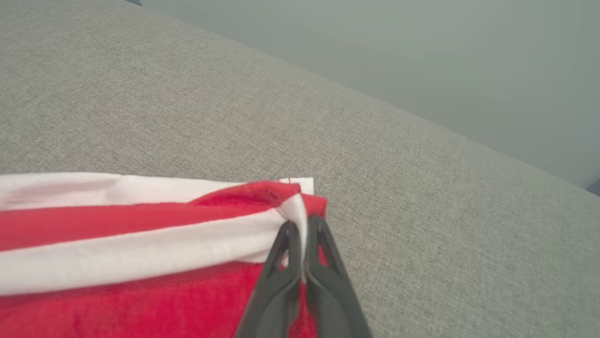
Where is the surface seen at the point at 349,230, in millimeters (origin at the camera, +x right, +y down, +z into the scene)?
(24, 30, 152)

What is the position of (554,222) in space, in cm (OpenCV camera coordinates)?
(14.1, 3.0, 17.0)

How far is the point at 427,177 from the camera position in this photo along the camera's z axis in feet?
0.59

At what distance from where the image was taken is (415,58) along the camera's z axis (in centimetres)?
47.8

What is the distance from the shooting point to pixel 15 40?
235mm

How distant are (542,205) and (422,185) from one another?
72mm

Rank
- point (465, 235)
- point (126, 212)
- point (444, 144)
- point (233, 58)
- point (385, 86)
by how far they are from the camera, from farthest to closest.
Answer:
1. point (385, 86)
2. point (233, 58)
3. point (444, 144)
4. point (465, 235)
5. point (126, 212)

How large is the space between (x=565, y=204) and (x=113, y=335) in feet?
0.78

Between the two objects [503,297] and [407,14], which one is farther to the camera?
[407,14]

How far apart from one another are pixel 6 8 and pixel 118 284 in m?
0.29

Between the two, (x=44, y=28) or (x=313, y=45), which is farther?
(x=313, y=45)

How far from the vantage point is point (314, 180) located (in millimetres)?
170

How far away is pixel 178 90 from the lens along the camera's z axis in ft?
0.69

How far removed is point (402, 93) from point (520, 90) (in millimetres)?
162

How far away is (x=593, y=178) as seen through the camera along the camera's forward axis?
445 mm

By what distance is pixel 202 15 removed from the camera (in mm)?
627

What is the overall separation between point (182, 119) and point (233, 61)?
2.90 inches

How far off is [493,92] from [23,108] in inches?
20.13

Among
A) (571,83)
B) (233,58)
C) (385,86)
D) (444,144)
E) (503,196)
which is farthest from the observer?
(385,86)

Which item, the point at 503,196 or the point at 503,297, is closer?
the point at 503,297

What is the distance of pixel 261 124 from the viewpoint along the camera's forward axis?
0.20 m

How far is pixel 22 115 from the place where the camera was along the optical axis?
185 millimetres

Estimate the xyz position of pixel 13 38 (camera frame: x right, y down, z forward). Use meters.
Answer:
(-0.214, -0.098, 0.237)
